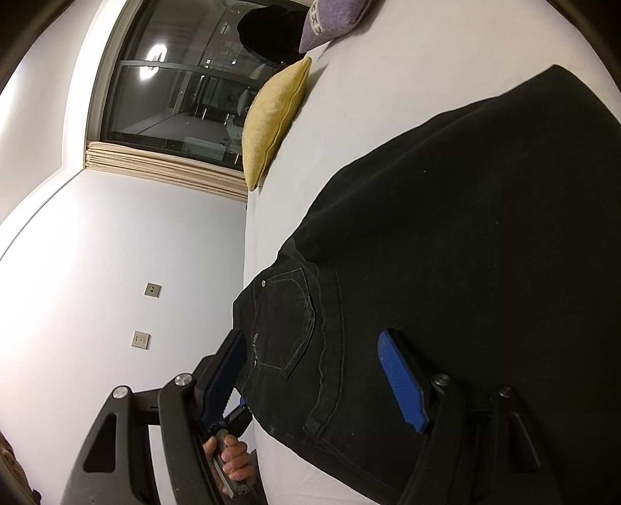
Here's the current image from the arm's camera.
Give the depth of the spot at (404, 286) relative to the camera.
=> Somewhere near 12.5 centimetres.
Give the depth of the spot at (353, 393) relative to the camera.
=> Somewhere near 14.1 centimetres.
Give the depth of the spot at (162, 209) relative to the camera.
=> Somewhere near 174.2 centimetres.
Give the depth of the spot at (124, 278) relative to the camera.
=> Somewhere near 117.9 centimetres.
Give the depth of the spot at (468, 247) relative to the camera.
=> Somewhere near 9.2 centimetres.
